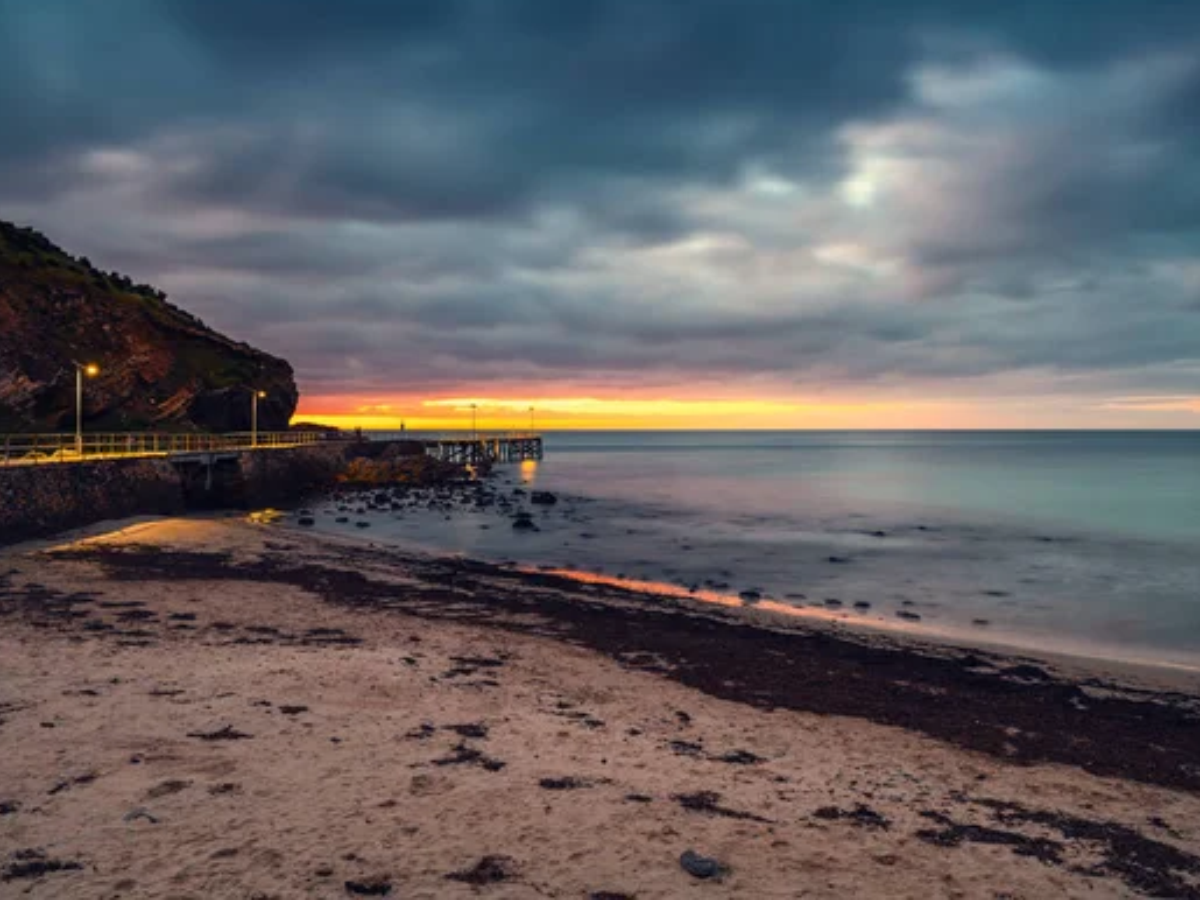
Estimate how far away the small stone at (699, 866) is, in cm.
751.2
